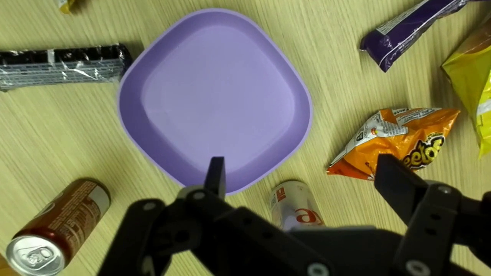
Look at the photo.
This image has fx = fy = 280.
At what distance from the camera does the dark red Dr Pepper can located at x=65, y=222 appear, in cm?
About 28.4 cm from the camera.
Please estimate how far the purple plate located at x=219, y=99 lies from the upright silver Diet Coke can located at x=293, y=203. Report lengths in cm.
Roughly 14.4 cm in a straight line.
Give your best guess for how wide the purple plate located at x=219, y=99 is. Report lengths in cm.
It measures about 18.4 cm.
